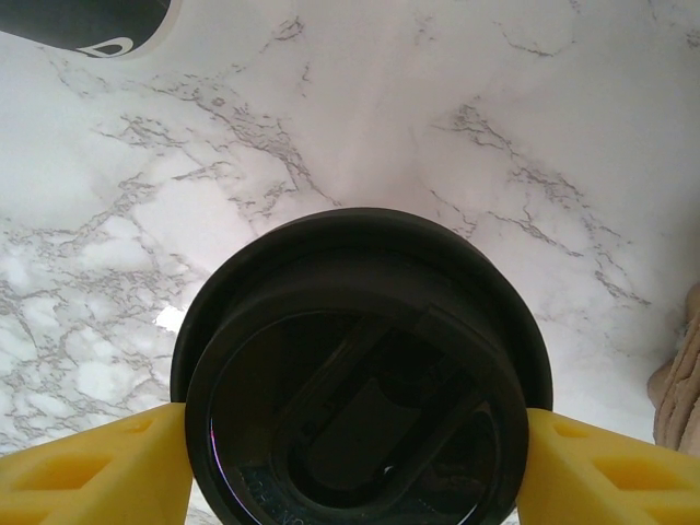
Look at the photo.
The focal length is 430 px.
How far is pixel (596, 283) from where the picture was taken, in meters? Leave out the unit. 0.197
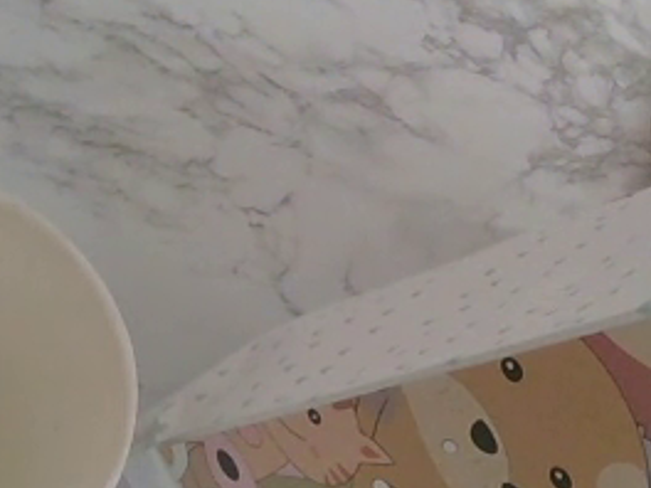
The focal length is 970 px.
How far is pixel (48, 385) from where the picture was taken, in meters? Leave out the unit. 0.230
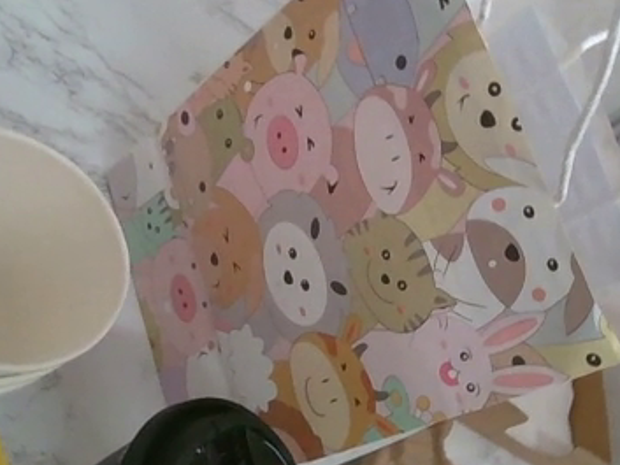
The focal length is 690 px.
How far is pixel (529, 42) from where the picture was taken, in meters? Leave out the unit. 0.351
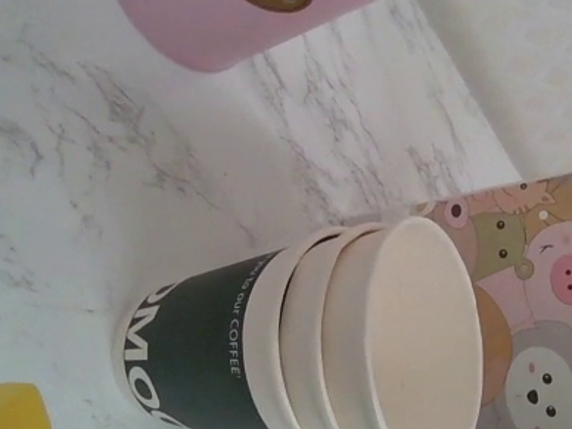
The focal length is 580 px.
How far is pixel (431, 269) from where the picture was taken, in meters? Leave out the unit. 0.225
